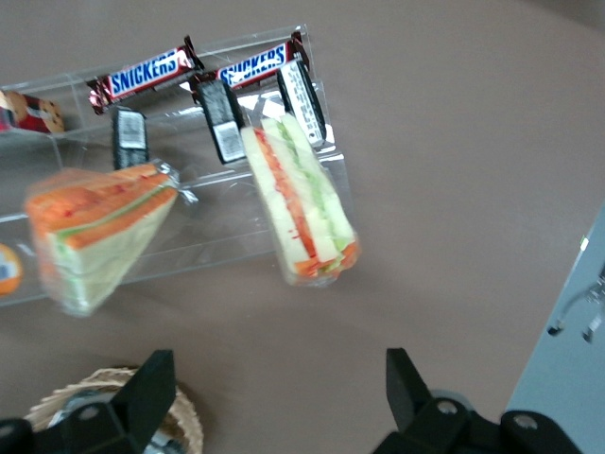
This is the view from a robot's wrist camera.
I want to know how far the sandwich at (302, 203) is from the camera. (in cm) Round it.
25
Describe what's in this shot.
A gripper camera looks down at a brownish-grey surface with a clear tray of wrapped sandwiches and snack bars, plus a woven basket near the bottom left.
depth from camera for pixel (263, 154)
(in cm) Round it.
29
please estimate depth for pixel (230, 263)
(in cm) Round it.
49
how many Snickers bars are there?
Two
Tell me the distance from the viewpoint to pixel (288, 183). (in cm) Round it.
26
